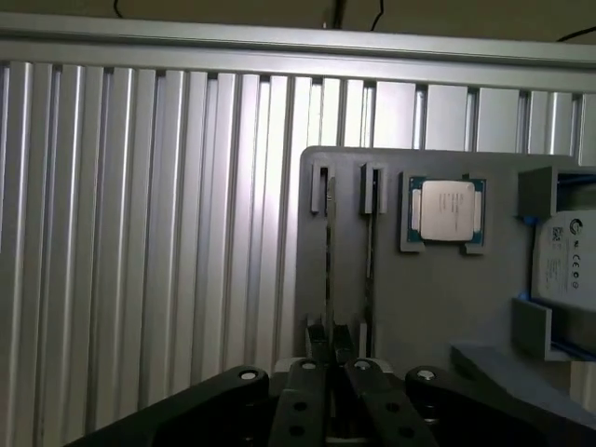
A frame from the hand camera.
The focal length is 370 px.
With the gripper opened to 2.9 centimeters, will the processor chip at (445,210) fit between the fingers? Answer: no
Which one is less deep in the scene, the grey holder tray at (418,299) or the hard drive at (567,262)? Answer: The hard drive is in front.
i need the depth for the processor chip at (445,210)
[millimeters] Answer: Depth: 256 millimeters.
